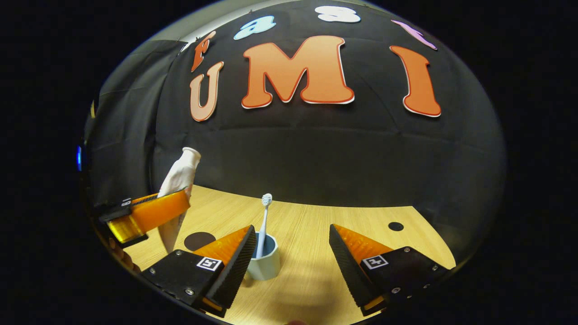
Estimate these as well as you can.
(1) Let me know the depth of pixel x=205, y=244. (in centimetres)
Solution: Approximately 26.3 cm
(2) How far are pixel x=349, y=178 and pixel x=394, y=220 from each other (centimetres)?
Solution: Approximately 22.7 cm
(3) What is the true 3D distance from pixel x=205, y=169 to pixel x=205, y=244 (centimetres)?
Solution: Approximately 46.7 cm
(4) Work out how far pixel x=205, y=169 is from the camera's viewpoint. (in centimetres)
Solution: Approximately 62.7 cm
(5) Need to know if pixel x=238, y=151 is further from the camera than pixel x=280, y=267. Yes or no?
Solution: Yes
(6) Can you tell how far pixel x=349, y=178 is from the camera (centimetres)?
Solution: Approximately 42.6 cm
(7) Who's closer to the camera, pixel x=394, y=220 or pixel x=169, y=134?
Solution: Pixel x=394, y=220
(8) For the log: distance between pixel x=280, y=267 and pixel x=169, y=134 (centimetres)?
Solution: Approximately 100.0 cm
